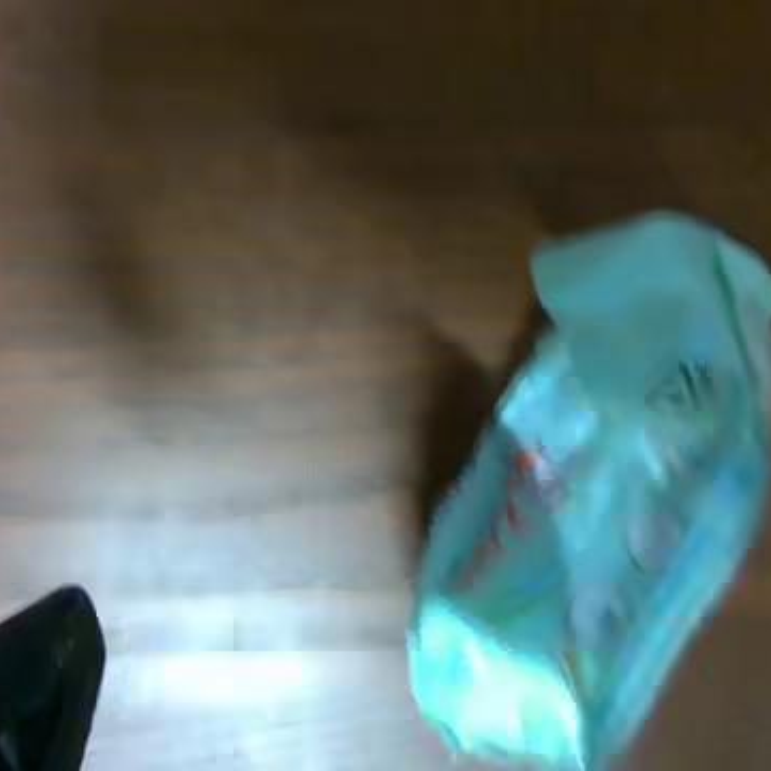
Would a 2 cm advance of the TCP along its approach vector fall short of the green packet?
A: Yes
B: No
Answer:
A: Yes
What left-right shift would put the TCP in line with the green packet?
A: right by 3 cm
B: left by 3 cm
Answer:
A: right by 3 cm
